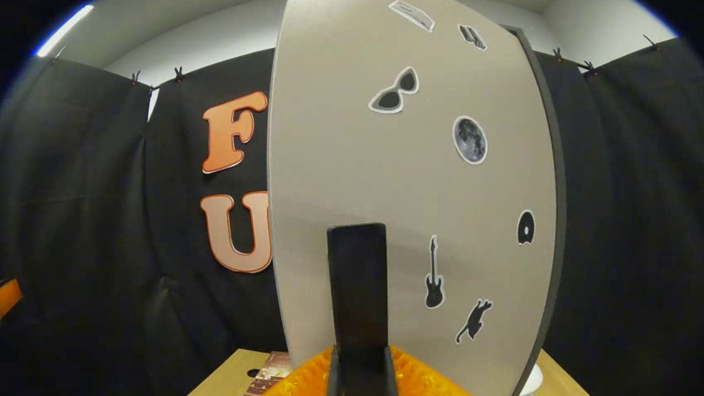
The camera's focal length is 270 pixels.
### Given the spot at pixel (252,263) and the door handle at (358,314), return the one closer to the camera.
The door handle at (358,314)

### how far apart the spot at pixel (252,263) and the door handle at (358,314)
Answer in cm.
76.0 centimeters

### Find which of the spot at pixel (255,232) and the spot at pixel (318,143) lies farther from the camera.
The spot at pixel (255,232)

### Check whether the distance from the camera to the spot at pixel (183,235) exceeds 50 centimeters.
Yes

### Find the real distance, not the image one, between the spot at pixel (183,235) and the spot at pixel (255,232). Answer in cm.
33.4 centimeters

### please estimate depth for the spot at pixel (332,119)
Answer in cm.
17.1 centimeters

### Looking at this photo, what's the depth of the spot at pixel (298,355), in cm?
14.1 centimeters

